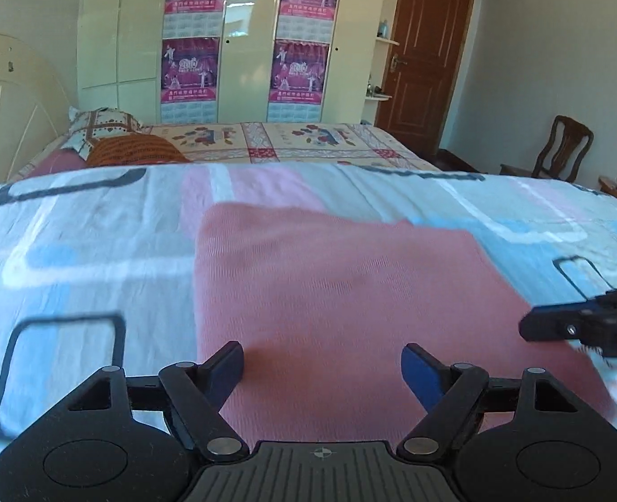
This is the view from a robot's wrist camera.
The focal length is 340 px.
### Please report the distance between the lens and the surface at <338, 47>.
2.06 meters

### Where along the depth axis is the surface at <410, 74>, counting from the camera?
2.73 meters

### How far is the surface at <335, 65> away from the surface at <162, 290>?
2.33 meters

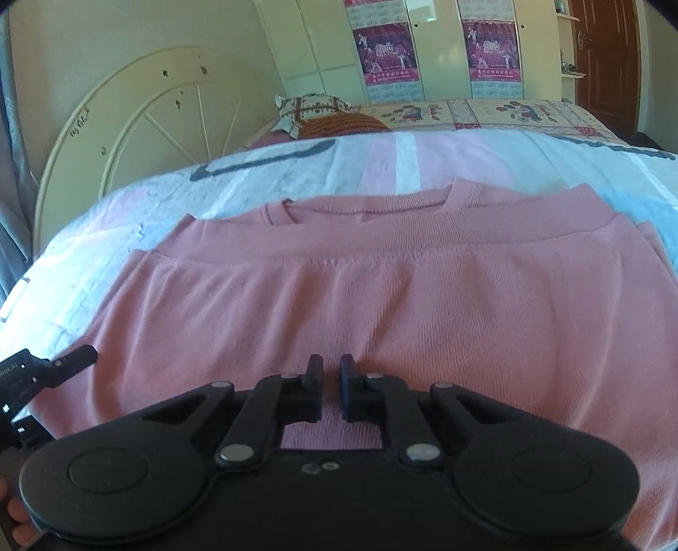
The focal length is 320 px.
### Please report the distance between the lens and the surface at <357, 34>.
1.60 meters

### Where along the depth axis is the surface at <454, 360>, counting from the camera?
0.15 meters

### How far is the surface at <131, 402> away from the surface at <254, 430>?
0.16 meters

